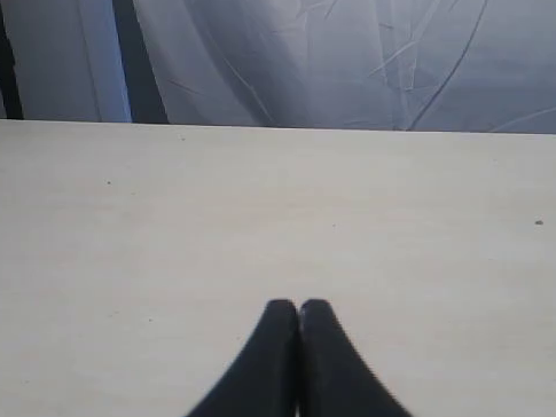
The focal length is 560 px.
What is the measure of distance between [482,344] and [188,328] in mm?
197

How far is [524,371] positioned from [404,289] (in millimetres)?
100

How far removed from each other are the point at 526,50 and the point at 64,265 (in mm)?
643

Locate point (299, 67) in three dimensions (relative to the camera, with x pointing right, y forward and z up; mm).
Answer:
(33, 842, 213)

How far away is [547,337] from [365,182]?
23.9 cm

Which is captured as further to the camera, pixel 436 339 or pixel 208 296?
pixel 208 296

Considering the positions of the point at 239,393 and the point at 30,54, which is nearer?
the point at 239,393

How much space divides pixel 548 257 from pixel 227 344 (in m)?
0.269

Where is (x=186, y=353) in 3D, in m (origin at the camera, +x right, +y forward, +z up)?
(-0.059, 0.371, -0.093)

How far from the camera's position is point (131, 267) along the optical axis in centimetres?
45.2

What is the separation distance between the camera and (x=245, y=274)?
44.3 cm

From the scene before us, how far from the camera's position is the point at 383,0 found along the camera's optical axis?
2.493 feet

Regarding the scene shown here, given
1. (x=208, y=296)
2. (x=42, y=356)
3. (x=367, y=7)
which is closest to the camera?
(x=42, y=356)

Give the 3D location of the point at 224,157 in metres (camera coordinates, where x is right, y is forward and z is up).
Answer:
(-0.060, 0.625, 0.057)

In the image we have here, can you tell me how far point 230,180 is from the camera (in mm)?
577

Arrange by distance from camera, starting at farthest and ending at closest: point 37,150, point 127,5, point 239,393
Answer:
point 127,5, point 37,150, point 239,393

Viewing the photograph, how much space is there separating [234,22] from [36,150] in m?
0.347

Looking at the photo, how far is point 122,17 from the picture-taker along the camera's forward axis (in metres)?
0.874

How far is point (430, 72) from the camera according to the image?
31.56 inches

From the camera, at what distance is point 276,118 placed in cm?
90.0

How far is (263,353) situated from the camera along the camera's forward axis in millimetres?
92

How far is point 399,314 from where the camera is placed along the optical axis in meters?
0.400

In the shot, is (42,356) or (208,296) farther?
(208,296)
